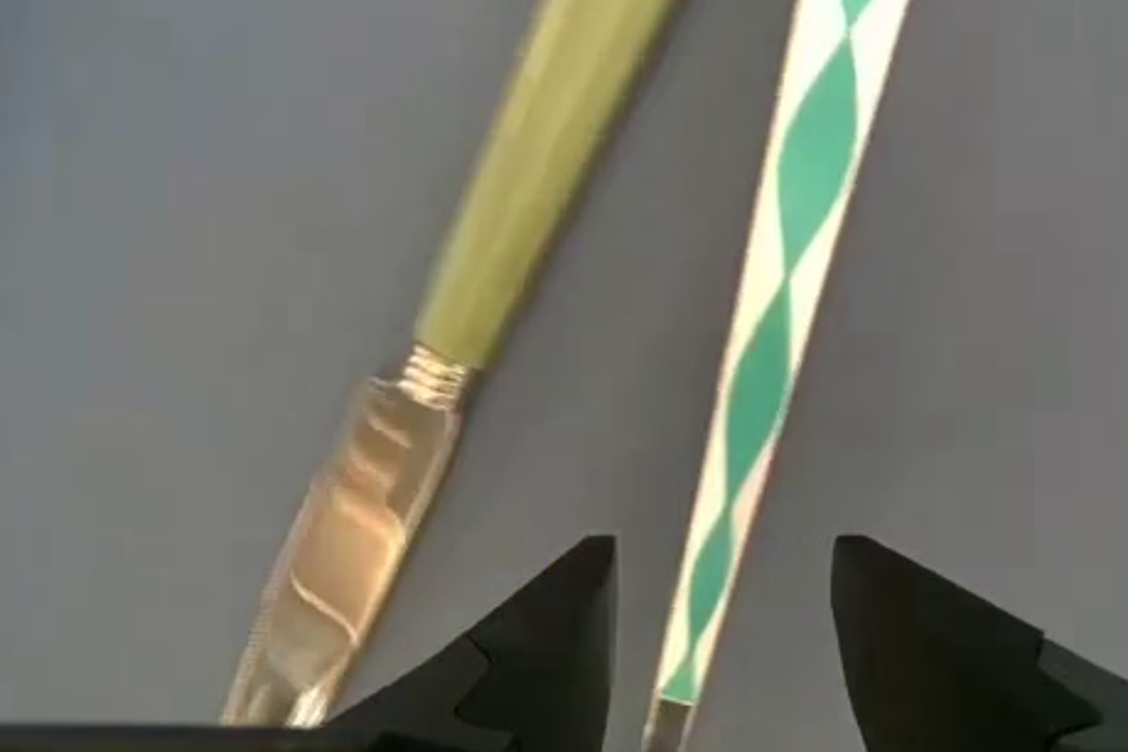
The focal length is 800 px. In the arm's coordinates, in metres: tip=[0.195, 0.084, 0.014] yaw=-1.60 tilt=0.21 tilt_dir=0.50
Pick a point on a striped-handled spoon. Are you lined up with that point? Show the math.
Striped-handled spoon: at (777, 347)
Where the gripper would land: (726, 508)
Gap right in the image ~ 0.008 m
Gap up in the image ~ 0.028 m
Image right, in the arm's axes = (cos(yaw), sin(yaw)) = (cos(-1.60), sin(-1.60)) = (-0.029, -1.000)
Image up, in the arm's axes = (-sin(yaw), cos(yaw)) = (1.000, -0.029)
Move = gap right * image right + gap up * image up = 0.008 * (-0.029, -1.000) + 0.028 * (1.000, -0.029) = (0.028, -0.009) m
Goal = tip + move = (0.195, 0.084) + (0.028, -0.009) = (0.223, 0.075) m
Length of the move = sqrt(0.028**2 + (-0.009)**2) = 0.029 m
Lined up (within 0.02 m)? 0.029 >= 0.02, so no
